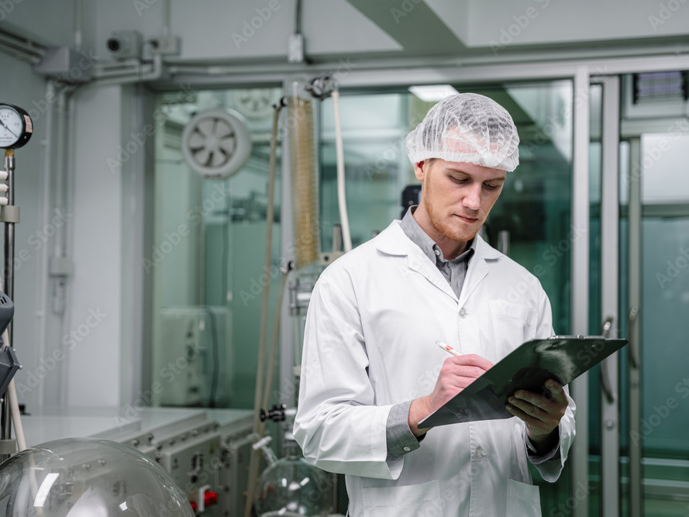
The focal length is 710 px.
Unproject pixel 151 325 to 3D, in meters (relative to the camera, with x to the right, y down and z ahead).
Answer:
(-0.90, 0.31, 3.31)

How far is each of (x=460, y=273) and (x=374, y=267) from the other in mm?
189

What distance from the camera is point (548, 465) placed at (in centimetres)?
138

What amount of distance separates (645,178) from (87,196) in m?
2.42

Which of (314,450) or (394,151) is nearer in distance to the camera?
(314,450)

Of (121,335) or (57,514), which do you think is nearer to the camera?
(57,514)

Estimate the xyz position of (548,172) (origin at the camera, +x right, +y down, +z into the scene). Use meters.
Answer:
(0.85, -0.36, 2.94)

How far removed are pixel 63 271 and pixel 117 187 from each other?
1.42ft

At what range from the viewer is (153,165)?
3313mm

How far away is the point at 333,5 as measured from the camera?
2.97 metres

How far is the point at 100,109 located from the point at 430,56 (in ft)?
4.81

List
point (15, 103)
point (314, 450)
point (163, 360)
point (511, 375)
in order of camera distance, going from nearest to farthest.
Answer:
1. point (511, 375)
2. point (314, 450)
3. point (15, 103)
4. point (163, 360)

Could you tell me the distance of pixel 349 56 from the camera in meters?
3.01

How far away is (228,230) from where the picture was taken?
321 cm

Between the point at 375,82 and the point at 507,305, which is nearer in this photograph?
the point at 507,305

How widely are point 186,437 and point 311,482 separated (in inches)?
19.9

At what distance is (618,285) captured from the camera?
2.84 m

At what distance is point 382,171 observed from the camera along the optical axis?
10.1ft

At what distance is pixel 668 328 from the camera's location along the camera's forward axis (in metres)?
3.00

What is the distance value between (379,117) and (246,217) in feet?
2.43

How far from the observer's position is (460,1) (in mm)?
2724

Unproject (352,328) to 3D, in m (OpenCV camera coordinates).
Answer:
(0.01, 0.13, 1.34)

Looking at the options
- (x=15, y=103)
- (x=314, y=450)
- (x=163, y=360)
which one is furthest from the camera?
(x=163, y=360)
